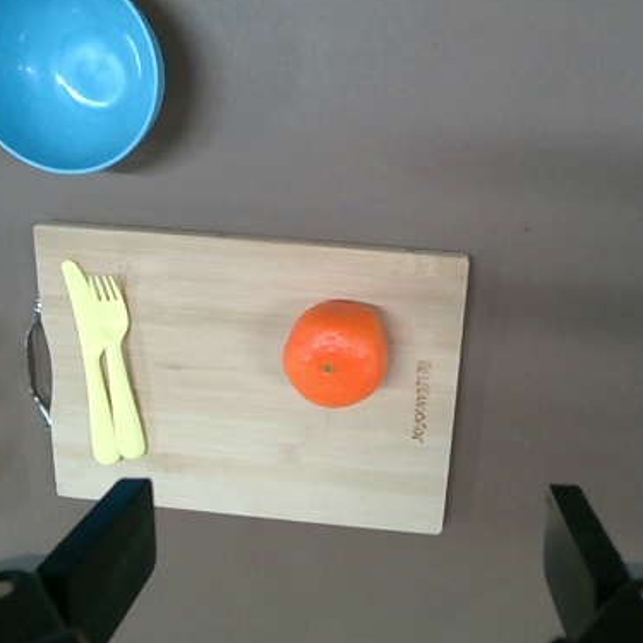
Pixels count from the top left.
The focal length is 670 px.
0.2 meters forward along the gripper axis — would that still leave it short of the orange located at (336,348)? Yes or no?
Answer:
yes
Horizontal alignment with the wooden board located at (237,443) requires moving which way, left or right?
Answer:
left
Quick one: lateral offset from the jaws to the orange located at (336,348)? I need it in meters.
Answer:
left 0.03 meters
Still short of the wooden board after the jaws advance 0.2 meters straight ahead? Yes or no?
Answer:
yes
